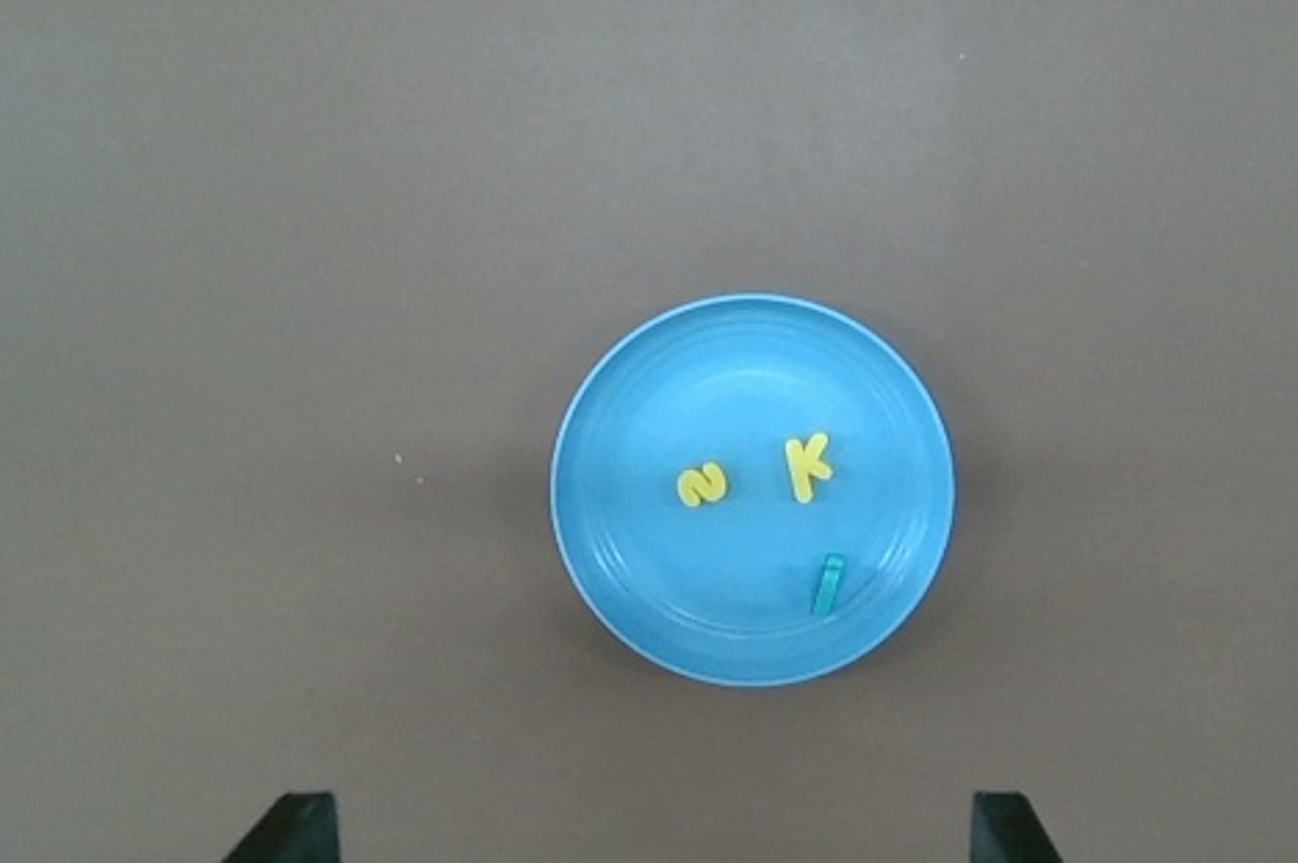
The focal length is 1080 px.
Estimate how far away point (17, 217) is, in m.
0.542
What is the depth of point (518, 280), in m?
0.540
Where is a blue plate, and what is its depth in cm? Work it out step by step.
Location: (745, 571)
Opposite edges: (552, 490), (953, 490)
Size in pixels = 953 - 552 = 401 px
Physical size ≈ 19.7 cm
Depth = focal length · physical size / size in pixels = 1080 · 19.7 / 401 = 53.1 cm
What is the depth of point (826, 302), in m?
0.538
